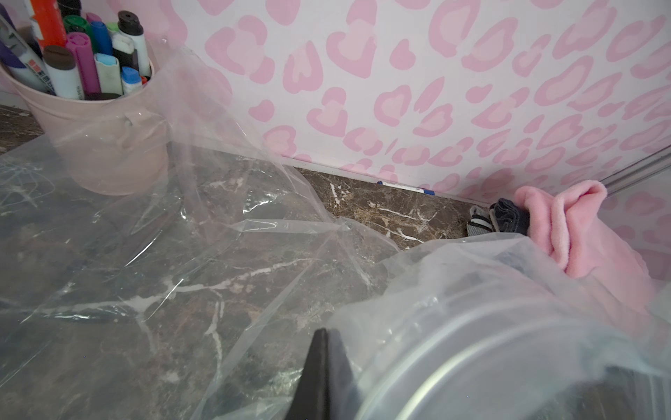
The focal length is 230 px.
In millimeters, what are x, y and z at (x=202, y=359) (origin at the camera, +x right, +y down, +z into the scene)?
(-117, 131, 219)

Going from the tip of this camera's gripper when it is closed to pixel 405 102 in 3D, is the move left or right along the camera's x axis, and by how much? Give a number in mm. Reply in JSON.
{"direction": "right", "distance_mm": 118}

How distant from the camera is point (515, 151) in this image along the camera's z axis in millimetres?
471

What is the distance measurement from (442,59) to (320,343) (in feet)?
1.194

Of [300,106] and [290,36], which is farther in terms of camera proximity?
[300,106]

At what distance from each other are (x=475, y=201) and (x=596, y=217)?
0.708 feet

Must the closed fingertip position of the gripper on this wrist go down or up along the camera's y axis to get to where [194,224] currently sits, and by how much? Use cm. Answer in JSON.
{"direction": "up", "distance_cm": 3.4}

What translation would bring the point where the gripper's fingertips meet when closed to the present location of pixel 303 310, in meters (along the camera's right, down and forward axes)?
(-0.030, 0.061, 0.183)

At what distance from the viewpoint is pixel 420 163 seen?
467 mm

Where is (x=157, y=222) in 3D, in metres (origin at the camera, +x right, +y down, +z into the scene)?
(-0.190, 0.013, 0.261)

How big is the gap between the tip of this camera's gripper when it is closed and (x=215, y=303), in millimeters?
195

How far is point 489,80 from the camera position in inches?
13.58

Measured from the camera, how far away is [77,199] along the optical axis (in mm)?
242

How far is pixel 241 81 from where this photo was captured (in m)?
0.305

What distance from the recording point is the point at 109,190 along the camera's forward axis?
248 millimetres

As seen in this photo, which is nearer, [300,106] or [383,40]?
[383,40]

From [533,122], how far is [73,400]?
671mm

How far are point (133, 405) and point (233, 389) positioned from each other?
7.5 cm

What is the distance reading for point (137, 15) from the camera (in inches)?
9.49

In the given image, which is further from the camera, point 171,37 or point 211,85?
point 211,85

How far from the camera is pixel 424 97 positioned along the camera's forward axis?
1.168 ft

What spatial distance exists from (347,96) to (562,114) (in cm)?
39.0

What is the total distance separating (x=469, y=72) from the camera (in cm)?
33.3

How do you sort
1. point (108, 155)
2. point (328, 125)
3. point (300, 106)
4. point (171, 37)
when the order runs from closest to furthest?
point (108, 155) < point (171, 37) < point (300, 106) < point (328, 125)

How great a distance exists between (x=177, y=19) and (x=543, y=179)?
2.465 ft

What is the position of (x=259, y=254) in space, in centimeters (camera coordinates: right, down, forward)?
(-8.5, 5.3, 29.1)

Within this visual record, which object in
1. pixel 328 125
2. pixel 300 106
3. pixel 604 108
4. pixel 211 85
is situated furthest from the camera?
pixel 604 108
